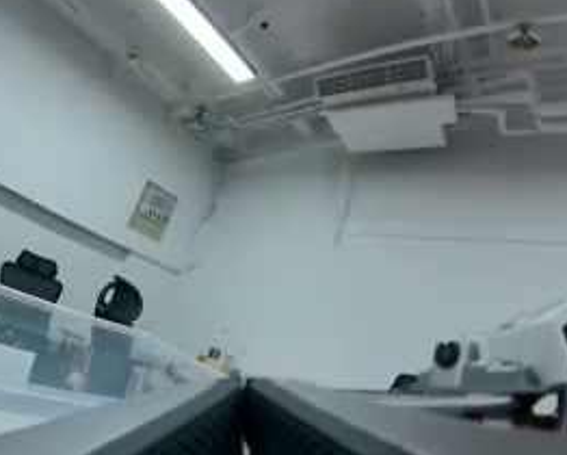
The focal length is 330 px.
Question: What's farther from the viewpoint: the point at (x=301, y=183) or the point at (x=35, y=102)?
Answer: The point at (x=301, y=183)

Question: Looking at this photo, what's the depth of the point at (x=176, y=213)? (in cm) No need to be exact. Say it as you would aloud.
Answer: Three hundred fifty-seven centimetres

Question: the camera and the point at (x=198, y=163) more than 900 centimetres apart?
Answer: No

Question: I want to know how far the point at (x=180, y=61) is from the point at (x=198, y=163). (in cm) No need to be exact. Say it as you would aloud.
Answer: One hundred twenty-four centimetres

Question: depth from camera for the point at (x=191, y=81)
(in cm) No need to be exact. Say it as you would aloud.
Answer: Three hundred five centimetres

